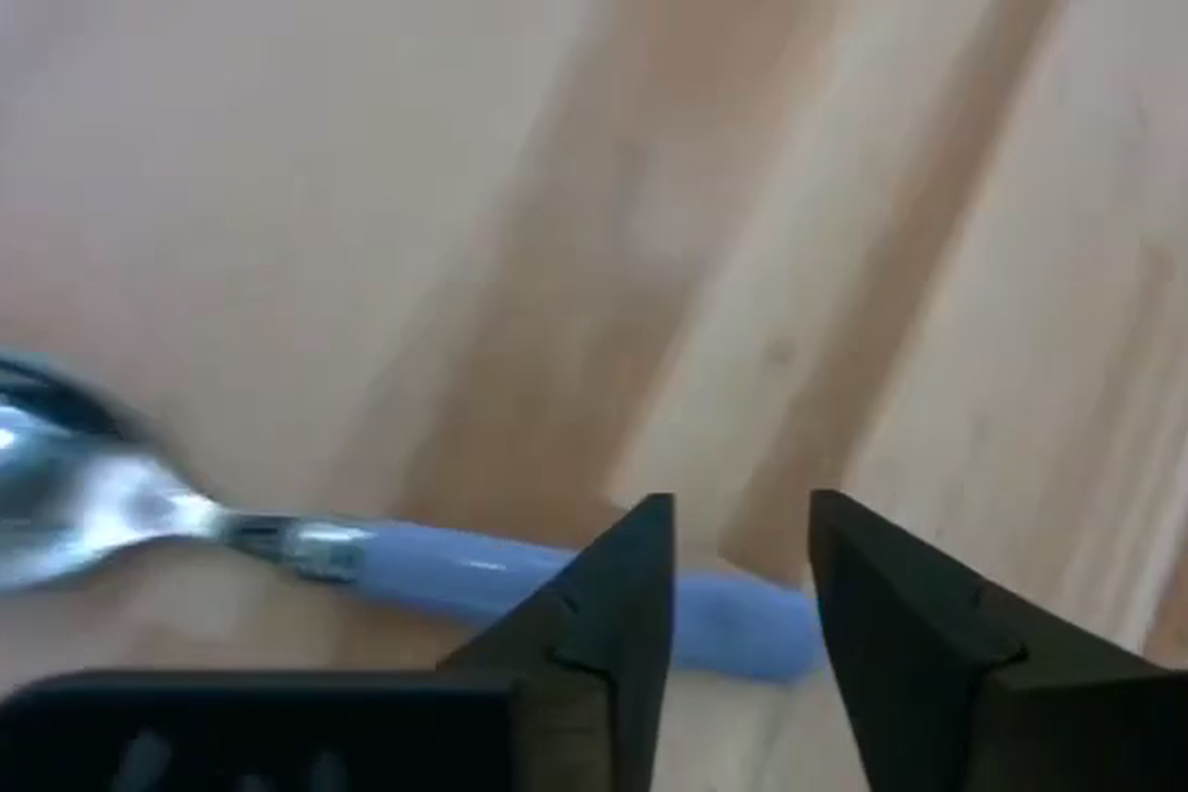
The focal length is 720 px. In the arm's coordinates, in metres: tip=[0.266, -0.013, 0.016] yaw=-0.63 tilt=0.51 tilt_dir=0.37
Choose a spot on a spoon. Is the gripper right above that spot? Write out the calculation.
Spoon: at (82, 493)
Going straight down, the gripper lands at: (701, 514)
Error right in the picture ≈ -0.097 m
Error up in the picture ≈ 0.006 m
Picture right, in the arm's axes = (cos(yaw), sin(yaw)) = (cos(-0.63), sin(-0.63)) = (0.808, -0.589)
Picture up, in the arm's axes = (-sin(yaw), cos(yaw)) = (0.589, 0.808)
Move = error right × picture right + error up × picture up = -0.097 × (0.808, -0.589) + 0.006 × (0.589, 0.808) = (-0.075, 0.062) m
Target = tip + move = (0.266, -0.013) + (-0.075, 0.062) = (0.191, 0.049) m
Length of the move = √((-0.075)² + 0.062²) = 0.097 m
Lined up (within 0.02 m)? 0.097 ≥ 0.02, so no
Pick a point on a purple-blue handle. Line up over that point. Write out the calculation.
Purple-blue handle: at (445, 570)
Going straight down, the gripper lands at: (701, 514)
Error right in the picture ≈ -0.045 m
Error up in the picture ≈ -0.008 m
Picture right, in the arm's axes = (cos(yaw), sin(yaw)) = (cos(-0.63), sin(-0.63)) = (0.808, -0.589)
Picture up, in the arm's axes = (-sin(yaw), cos(yaw)) = (0.589, 0.808)
Move = error right × picture right + error up × picture up = -0.045 × (0.808, -0.589) + (-0.008) × (0.589, 0.808) = (-0.041, 0.020) m
Target = tip + move = (0.266, -0.013) + (-0.041, 0.020) = (0.225, 0.007) m
Length of the move = √((-0.041)² + 0.020²) = 0.046 m
Lined up before the move (within 0.02 m)? 0.046 ≥ 0.02, so no
